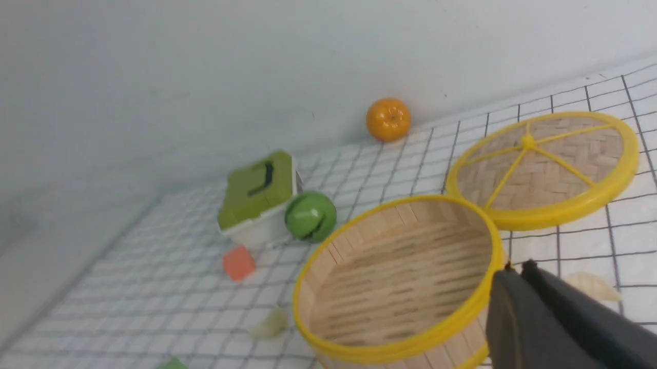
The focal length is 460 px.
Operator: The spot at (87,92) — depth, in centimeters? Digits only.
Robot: 108.5
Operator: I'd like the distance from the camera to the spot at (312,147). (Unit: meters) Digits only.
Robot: 0.996
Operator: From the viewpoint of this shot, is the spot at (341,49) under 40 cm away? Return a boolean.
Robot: false
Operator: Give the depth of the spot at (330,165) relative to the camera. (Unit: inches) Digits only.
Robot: 35.8
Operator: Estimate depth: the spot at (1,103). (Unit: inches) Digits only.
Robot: 46.8
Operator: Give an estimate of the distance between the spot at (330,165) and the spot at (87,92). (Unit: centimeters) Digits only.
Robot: 62.1
